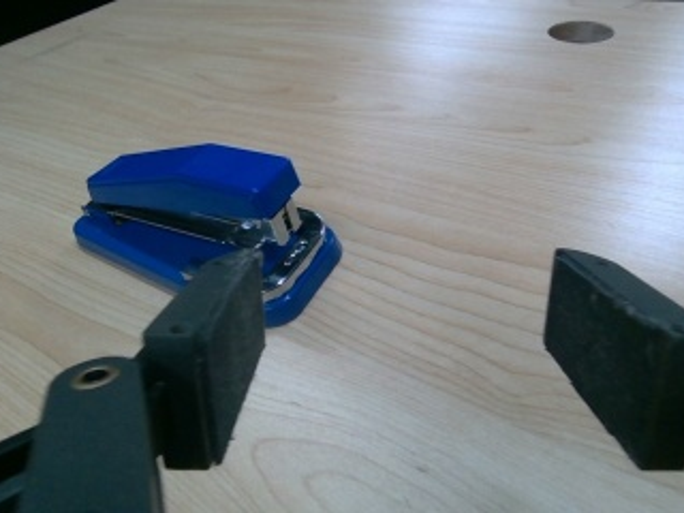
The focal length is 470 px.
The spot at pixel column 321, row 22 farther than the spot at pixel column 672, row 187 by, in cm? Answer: Around 23.4 cm
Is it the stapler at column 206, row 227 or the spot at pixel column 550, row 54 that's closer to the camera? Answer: The stapler at column 206, row 227
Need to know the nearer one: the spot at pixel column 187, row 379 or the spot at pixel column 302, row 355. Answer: The spot at pixel column 187, row 379
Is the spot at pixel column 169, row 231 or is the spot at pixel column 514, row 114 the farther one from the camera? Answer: The spot at pixel column 514, row 114
